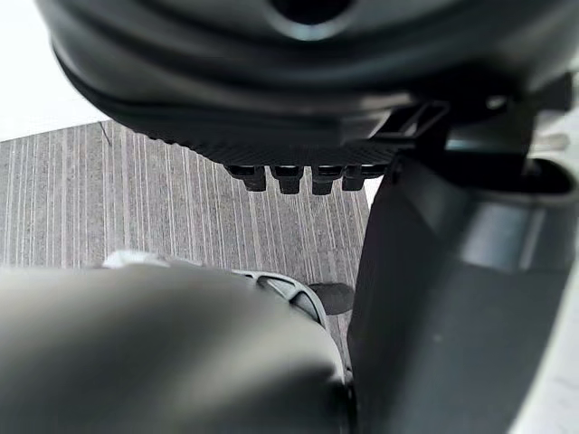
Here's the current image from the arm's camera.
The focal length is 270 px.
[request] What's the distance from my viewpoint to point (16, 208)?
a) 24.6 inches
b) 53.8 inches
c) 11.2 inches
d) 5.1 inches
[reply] a
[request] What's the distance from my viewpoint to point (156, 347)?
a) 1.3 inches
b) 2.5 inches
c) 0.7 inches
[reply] b
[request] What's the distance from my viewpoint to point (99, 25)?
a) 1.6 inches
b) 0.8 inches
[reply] a
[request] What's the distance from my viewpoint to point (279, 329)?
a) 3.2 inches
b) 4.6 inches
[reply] a
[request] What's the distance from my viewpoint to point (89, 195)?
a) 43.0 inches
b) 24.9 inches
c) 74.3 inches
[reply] b
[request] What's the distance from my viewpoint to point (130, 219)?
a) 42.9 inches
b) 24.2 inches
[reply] b
